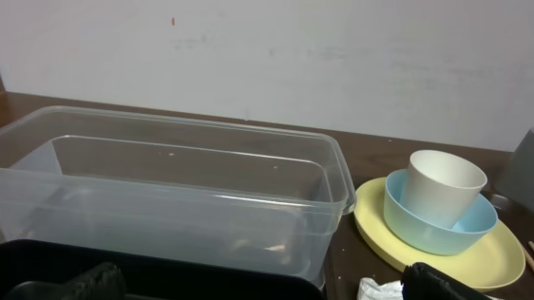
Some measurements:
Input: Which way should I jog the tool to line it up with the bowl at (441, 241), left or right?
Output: right
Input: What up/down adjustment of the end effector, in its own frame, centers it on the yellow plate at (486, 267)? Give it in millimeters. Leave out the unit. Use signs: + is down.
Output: 160
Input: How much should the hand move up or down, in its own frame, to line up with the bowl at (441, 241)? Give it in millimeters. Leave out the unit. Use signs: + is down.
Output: 134
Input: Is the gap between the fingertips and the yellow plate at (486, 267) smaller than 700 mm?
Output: Yes.
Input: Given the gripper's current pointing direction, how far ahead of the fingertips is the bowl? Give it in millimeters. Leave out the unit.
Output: 184
